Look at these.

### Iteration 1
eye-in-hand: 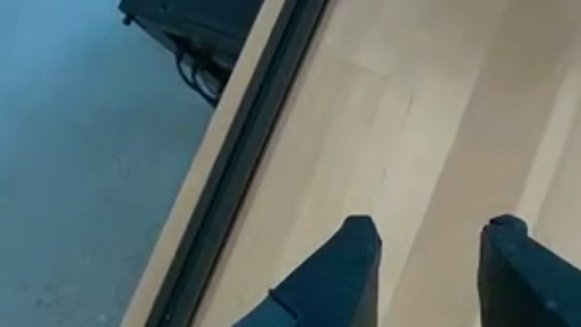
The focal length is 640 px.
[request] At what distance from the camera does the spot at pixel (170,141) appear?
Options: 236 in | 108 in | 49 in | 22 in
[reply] 49 in

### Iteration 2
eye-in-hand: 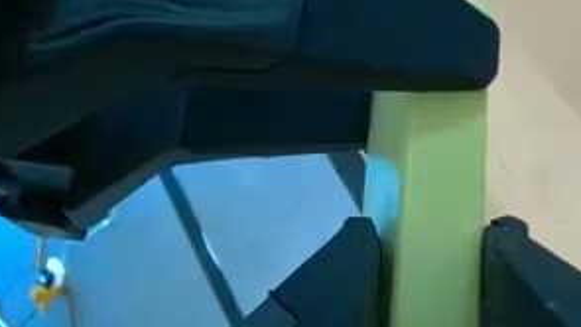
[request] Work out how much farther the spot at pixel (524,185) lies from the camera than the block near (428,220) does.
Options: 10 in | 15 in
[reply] 10 in
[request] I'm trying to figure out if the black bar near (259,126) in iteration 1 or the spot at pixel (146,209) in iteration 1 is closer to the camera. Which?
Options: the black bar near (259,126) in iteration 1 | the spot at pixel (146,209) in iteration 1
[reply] the black bar near (259,126) in iteration 1
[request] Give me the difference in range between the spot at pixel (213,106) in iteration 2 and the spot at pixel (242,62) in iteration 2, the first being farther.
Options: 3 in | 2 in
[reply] 2 in

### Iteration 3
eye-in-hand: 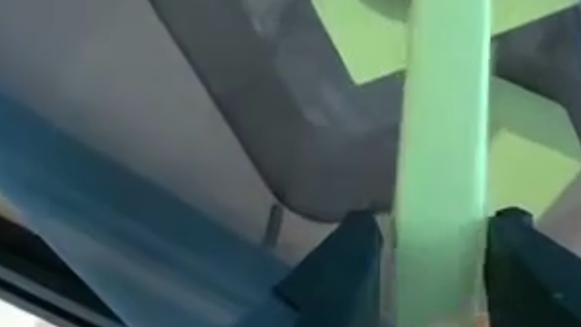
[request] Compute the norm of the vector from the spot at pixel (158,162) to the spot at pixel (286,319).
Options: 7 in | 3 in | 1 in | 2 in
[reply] 7 in
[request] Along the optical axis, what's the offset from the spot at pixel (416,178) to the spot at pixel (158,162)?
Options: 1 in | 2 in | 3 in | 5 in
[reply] 5 in
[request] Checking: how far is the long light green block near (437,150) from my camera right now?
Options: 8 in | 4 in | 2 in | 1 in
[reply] 4 in
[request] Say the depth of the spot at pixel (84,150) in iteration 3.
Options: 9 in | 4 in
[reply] 9 in
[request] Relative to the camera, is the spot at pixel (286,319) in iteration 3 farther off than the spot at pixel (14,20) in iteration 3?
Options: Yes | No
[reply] No
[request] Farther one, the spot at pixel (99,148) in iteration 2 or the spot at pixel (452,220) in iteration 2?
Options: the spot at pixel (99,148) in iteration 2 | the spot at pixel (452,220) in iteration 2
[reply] the spot at pixel (99,148) in iteration 2
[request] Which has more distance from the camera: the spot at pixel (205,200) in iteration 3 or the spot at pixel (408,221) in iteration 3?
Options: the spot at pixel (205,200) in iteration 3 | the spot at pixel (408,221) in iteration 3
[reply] the spot at pixel (205,200) in iteration 3
